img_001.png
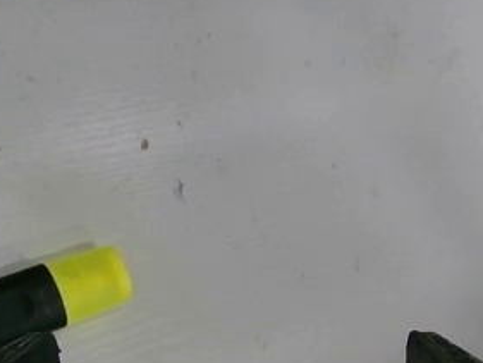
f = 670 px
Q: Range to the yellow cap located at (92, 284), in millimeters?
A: Around 274 mm.
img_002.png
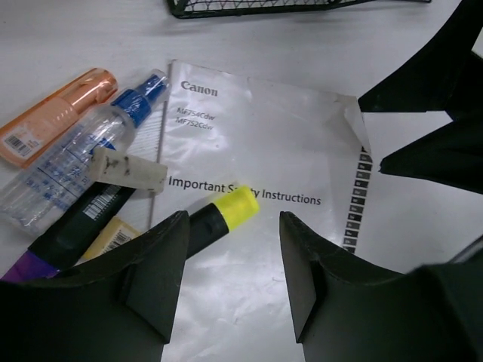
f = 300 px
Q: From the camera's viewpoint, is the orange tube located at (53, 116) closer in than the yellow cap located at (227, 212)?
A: Yes.
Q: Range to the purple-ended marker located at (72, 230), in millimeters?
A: It's roughly 182 mm from the lens.
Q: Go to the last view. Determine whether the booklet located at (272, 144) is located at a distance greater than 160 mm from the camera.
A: Yes.
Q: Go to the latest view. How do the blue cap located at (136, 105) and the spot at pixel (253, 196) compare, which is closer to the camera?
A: The blue cap located at (136, 105) sits closer.
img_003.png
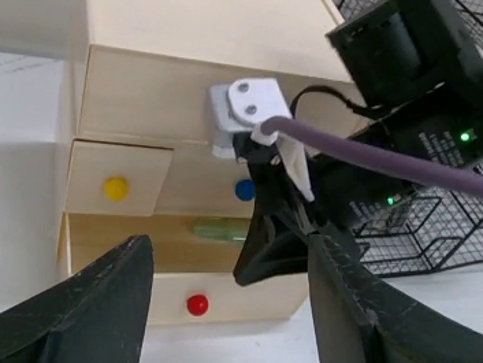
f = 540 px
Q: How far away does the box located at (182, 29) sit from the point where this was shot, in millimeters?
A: Approximately 381 mm.
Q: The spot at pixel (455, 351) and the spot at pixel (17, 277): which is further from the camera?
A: My answer is the spot at pixel (17, 277).
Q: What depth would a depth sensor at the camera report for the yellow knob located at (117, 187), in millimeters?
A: Its depth is about 417 mm.
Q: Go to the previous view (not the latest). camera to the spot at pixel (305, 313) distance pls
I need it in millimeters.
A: The camera is 88 mm from the spot at pixel (305, 313).
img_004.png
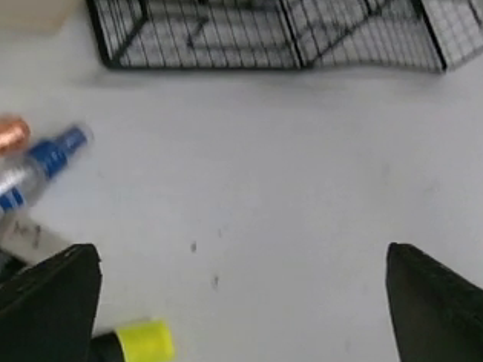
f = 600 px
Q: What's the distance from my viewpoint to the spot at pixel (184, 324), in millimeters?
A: Around 381 mm.
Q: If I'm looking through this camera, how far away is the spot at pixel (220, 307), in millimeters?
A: The camera is 399 mm from the spot at pixel (220, 307).
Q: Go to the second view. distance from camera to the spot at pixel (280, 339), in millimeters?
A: Estimated at 265 mm.
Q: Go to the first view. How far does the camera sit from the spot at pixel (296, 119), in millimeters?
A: The spot at pixel (296, 119) sits about 392 mm away.
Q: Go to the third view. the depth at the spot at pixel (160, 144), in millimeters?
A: It's 407 mm away.
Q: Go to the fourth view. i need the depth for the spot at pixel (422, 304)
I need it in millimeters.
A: The camera is 115 mm from the spot at pixel (422, 304).
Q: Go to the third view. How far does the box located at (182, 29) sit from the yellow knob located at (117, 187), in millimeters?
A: Roughly 130 mm in a straight line.
